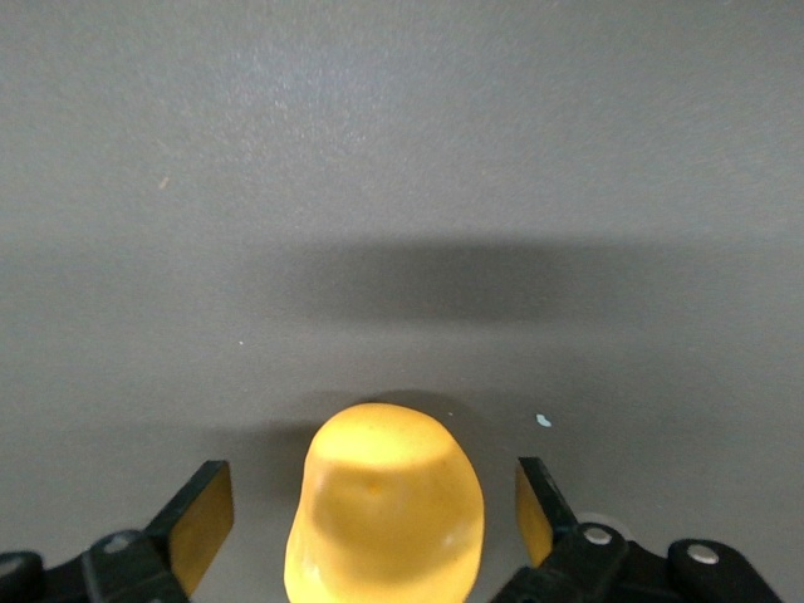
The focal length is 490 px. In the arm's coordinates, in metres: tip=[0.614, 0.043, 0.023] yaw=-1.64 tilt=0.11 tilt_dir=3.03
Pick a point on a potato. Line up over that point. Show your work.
Potato: at (385, 505)
Going straight down, the gripper lands at: (375, 490)
Gap right in the picture ≈ 0.005 m
Gap up in the picture ≈ 0.005 m (measured in the arm's xy plane; from this camera angle, the point appears below the landing spot)
Picture right, in the arm's axes = (cos(yaw), sin(yaw)) = (cos(-1.64), sin(-1.64)) = (-0.069, -0.998)
Picture up, in the arm's axes = (-sin(yaw), cos(yaw)) = (0.998, -0.069)
Move = gap right × picture right + gap up × picture up = 0.005 × (-0.069, -0.998) + 0.005 × (0.998, -0.069) = (0.005, -0.005) m
Target = tip + move = (0.614, 0.043) + (0.005, -0.005) = (0.619, 0.038) m
Length of the move = √(0.005² + (-0.005)²) = 0.007 m
Lined up to begin with (within 0.02 m)? 0.007 < 0.02, so yes
